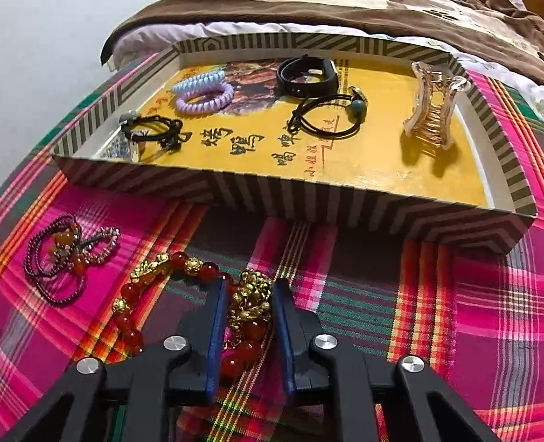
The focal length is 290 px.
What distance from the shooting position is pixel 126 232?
16.2cm

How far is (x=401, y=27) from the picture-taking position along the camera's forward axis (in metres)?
0.505

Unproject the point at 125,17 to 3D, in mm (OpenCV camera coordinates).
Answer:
(-794, -1153, 1153)

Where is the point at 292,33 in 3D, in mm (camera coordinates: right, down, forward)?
(27, -206, 269)

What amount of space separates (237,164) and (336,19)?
1.921ft

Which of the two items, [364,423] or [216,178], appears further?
[216,178]

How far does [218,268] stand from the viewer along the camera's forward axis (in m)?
0.139

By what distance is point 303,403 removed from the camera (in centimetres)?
6.6

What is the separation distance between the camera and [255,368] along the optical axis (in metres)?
0.110

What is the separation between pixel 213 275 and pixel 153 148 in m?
0.126

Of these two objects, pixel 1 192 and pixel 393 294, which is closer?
pixel 393 294

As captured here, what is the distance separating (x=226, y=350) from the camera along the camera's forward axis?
112mm

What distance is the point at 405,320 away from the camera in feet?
0.380

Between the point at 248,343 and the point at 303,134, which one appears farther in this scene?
the point at 303,134

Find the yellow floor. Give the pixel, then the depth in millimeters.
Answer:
[377, 163], 173 millimeters

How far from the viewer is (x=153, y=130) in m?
0.223

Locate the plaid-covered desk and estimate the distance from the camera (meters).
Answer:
[482,322], 0.107 meters

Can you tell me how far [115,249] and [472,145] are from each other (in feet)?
0.877

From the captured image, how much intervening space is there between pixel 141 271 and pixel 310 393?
0.105m
